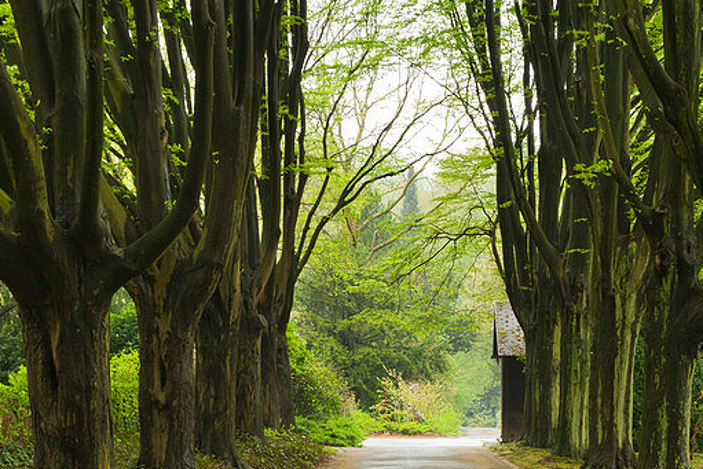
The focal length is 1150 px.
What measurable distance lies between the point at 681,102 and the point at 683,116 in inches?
5.9

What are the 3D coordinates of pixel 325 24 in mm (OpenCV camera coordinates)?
(-580, -4736, 25895)

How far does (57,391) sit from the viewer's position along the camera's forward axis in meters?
11.4

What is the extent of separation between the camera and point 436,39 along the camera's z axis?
25.6m

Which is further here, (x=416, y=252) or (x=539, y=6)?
(x=416, y=252)

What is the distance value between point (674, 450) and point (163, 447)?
674 centimetres

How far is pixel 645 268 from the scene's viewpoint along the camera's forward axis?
1847cm

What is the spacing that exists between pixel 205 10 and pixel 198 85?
31.9 inches

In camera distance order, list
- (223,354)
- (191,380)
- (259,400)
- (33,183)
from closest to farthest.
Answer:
(33,183) → (191,380) → (223,354) → (259,400)

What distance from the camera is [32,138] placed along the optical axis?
409 inches

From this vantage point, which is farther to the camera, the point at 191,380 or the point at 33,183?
the point at 191,380

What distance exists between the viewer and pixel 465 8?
917 inches

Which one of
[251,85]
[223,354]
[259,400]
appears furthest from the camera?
[259,400]

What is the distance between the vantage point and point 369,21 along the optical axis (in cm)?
2611

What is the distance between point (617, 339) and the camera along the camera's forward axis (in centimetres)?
1968

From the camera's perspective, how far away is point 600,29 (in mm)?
15885

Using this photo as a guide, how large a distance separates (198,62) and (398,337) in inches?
1836

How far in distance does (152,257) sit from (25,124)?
6.56ft

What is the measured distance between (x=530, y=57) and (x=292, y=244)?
6.90 meters

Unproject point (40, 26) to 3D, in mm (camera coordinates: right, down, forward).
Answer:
(-2899, -1946, 10925)

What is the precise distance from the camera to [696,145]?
1127 centimetres

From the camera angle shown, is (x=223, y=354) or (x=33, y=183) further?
(x=223, y=354)

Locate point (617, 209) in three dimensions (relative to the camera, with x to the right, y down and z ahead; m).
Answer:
(4.62, -0.43, 19.85)
